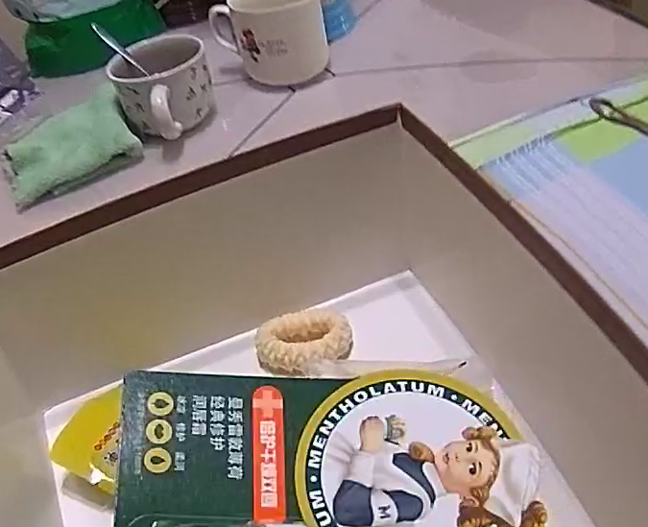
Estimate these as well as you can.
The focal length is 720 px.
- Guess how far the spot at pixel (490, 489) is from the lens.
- around 173 millimetres
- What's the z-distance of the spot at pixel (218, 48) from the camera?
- around 753 millimetres
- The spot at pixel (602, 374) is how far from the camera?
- around 268 millimetres
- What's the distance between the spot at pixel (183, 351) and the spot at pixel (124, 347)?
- around 37 millimetres
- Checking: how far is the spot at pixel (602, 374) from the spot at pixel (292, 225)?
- around 189 millimetres
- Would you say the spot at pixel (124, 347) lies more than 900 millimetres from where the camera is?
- no
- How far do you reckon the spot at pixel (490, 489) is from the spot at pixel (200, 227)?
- around 235 millimetres
